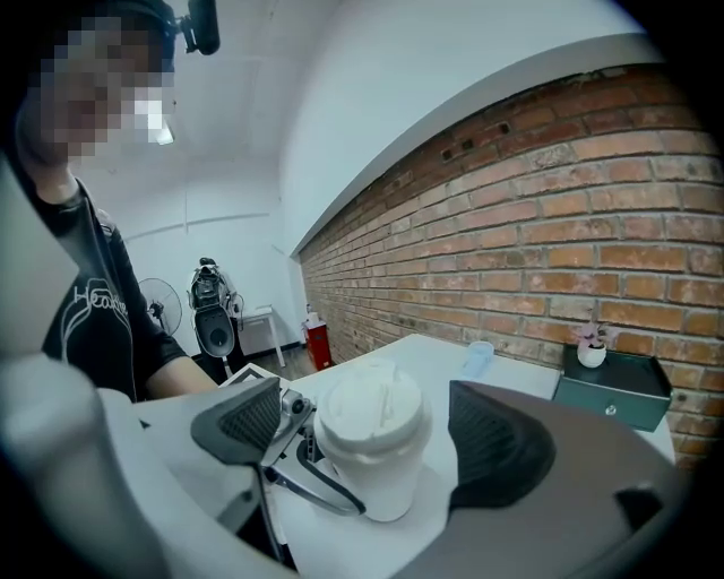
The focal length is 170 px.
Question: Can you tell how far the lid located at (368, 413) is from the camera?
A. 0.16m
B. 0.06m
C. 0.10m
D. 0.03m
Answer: C

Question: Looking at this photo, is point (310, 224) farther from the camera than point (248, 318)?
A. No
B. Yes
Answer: A

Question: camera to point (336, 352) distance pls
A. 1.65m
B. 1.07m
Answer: A

